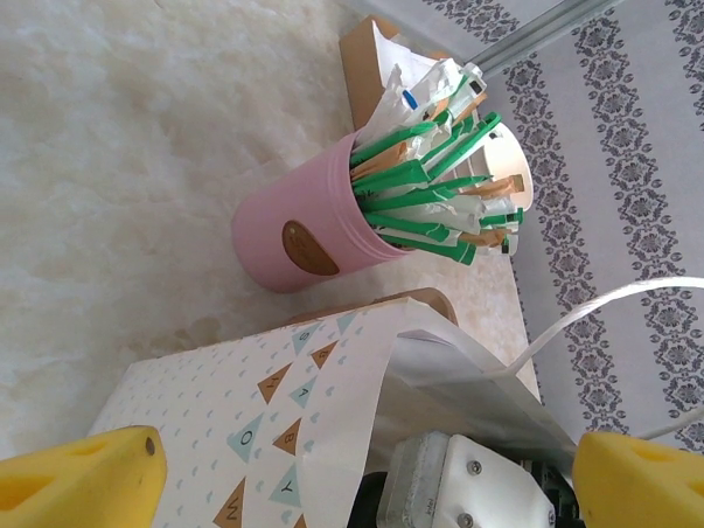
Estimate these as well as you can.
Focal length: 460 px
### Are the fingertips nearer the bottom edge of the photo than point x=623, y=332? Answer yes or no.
yes

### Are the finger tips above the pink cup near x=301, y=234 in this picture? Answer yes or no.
no

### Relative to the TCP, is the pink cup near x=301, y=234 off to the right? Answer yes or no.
no

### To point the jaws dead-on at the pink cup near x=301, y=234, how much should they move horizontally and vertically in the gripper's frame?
52 mm left; 50 mm down

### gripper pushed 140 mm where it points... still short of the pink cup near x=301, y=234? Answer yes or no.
yes

